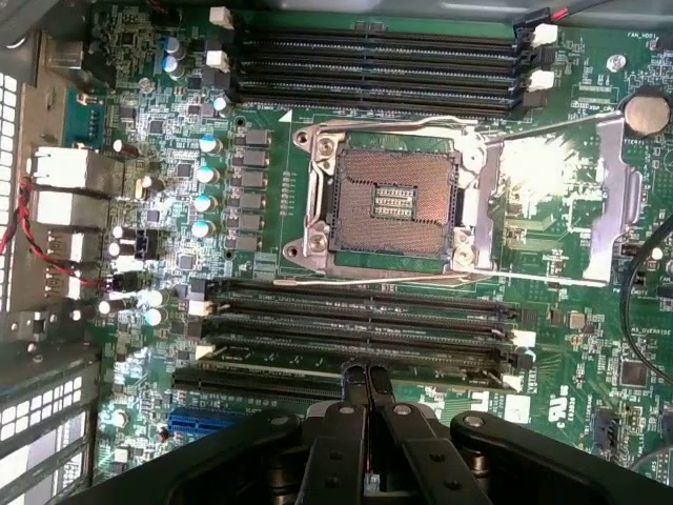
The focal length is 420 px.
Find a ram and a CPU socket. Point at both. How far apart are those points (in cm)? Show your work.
Ram: at (279, 365), depth ≈ 18.5 cm
CPU socket: at (395, 201), depth ≈ 20.0 cm
Gap in the image plane ≈ 9.3 cm
Depth gap = 20.0 - 18.5 = 1.5 cm
Straight-line distance = √(gap in the image plane² + depth gap²) = √(9.3² + 1.5²) = 9.4 cm
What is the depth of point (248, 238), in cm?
19.8
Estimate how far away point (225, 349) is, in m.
0.19
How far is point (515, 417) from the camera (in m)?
0.20
